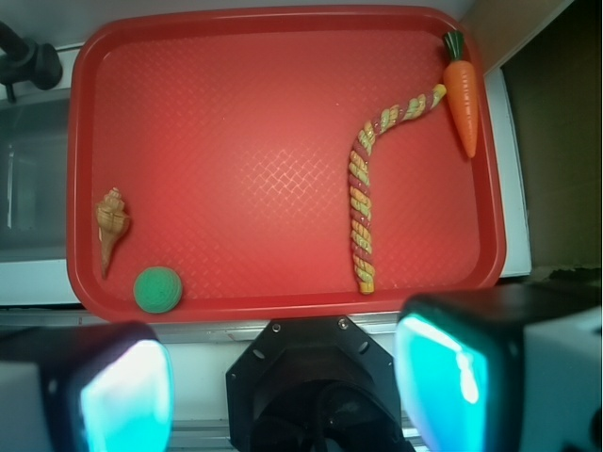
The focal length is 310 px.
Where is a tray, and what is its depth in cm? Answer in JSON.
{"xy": [284, 306], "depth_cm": 26.9}
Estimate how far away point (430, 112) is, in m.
0.295
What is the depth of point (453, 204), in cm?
28.8
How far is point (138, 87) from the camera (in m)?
0.297
